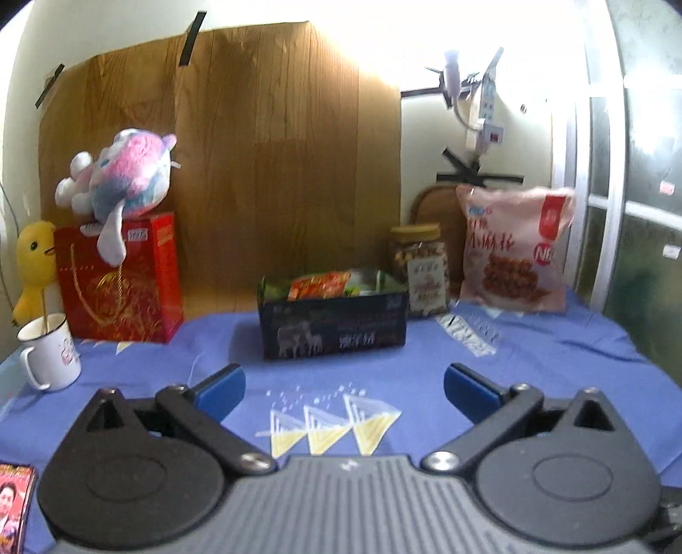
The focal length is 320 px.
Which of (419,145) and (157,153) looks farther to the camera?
(419,145)

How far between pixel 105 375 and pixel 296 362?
0.272 meters

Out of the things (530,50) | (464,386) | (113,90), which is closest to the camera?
(464,386)

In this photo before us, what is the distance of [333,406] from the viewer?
32.3 cm

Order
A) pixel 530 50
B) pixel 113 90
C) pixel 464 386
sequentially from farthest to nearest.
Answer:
1. pixel 530 50
2. pixel 113 90
3. pixel 464 386

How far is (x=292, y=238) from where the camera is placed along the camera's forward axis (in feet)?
1.830

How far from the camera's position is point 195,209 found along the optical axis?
1.626 ft

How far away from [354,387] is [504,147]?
0.588m

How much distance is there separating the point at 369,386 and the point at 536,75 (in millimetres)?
782

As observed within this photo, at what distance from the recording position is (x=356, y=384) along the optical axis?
0.356 meters

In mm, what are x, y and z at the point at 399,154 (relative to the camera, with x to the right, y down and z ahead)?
(94, -257, 543)

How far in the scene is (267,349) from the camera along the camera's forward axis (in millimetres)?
404

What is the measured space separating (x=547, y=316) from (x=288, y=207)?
505 millimetres

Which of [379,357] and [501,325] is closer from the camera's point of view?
[379,357]

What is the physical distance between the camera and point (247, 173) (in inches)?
19.44

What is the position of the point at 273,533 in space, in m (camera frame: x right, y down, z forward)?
(-0.013, 0.040, 0.041)

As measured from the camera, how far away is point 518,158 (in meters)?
0.598

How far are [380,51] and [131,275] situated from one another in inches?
22.31

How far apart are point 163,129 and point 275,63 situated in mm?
224

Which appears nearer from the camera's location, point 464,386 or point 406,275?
point 464,386

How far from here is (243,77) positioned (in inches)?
16.74

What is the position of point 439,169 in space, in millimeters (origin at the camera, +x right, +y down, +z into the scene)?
(178, -242, 573)

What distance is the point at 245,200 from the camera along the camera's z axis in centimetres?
51.1
